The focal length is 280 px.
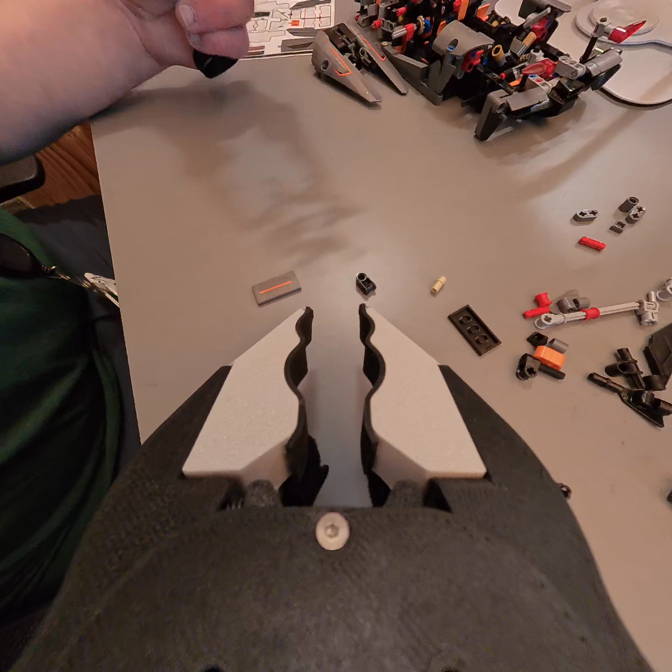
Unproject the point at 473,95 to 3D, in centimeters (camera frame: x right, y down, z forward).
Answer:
(12.6, -22.1, 25.9)

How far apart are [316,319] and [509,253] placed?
0.147 m

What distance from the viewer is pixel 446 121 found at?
0.856 ft

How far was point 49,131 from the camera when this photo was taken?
28.0 centimetres

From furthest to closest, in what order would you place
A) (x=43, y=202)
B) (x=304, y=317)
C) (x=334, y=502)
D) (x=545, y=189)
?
(x=43, y=202) → (x=545, y=189) → (x=334, y=502) → (x=304, y=317)

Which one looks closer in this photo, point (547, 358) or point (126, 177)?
point (547, 358)

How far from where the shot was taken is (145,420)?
172mm

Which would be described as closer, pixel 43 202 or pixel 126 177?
pixel 126 177

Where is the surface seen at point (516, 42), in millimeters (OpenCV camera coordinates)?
(158, -258, 247)

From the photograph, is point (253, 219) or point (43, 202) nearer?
point (253, 219)

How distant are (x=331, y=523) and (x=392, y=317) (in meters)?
0.150

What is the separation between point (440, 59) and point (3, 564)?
0.496m

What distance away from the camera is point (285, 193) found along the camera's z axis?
9.38 inches

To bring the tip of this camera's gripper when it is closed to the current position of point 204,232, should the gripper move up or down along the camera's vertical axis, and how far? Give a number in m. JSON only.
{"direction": "up", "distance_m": 0.068}

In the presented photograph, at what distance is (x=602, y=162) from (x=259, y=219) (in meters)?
0.284

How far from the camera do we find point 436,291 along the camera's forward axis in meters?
0.190

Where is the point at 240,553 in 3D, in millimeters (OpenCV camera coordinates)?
(-16, 36, 46)

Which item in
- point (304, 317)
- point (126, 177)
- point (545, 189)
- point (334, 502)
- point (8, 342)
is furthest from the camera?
point (126, 177)

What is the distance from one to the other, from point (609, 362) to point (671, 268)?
90 millimetres

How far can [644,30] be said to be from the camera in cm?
27.8

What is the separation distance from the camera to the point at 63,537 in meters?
0.206

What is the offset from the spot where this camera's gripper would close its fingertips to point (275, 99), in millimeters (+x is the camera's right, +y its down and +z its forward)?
(-62, -227, 136)

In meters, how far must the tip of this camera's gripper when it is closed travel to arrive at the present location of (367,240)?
0.088

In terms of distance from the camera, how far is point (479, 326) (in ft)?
0.597

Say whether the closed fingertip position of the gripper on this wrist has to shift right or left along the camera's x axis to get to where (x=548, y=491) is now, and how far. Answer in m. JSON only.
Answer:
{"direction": "right", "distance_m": 0.044}

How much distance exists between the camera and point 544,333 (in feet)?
0.585
